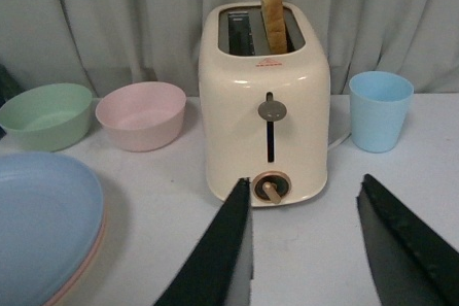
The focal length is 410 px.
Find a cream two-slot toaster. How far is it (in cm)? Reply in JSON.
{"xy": [266, 102], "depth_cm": 35.8}
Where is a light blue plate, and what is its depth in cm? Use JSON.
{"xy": [13, 221], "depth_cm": 43.0}
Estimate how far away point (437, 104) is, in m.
0.62
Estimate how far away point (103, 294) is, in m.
0.36
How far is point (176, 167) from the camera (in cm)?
51.2
